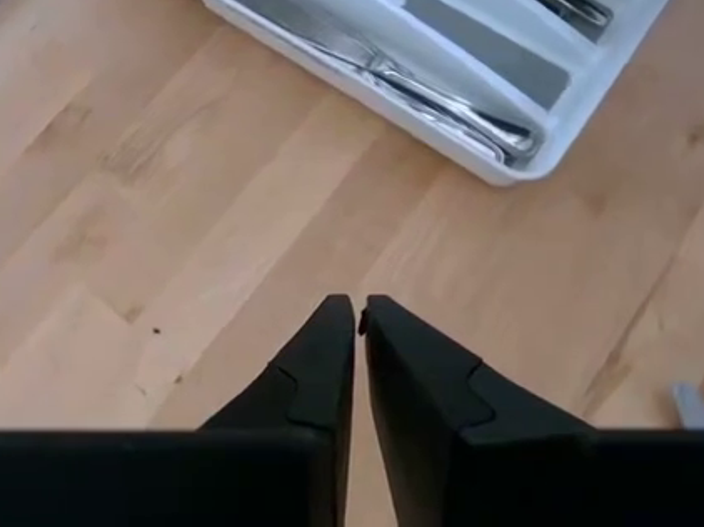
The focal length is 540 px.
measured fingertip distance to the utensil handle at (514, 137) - 26cm
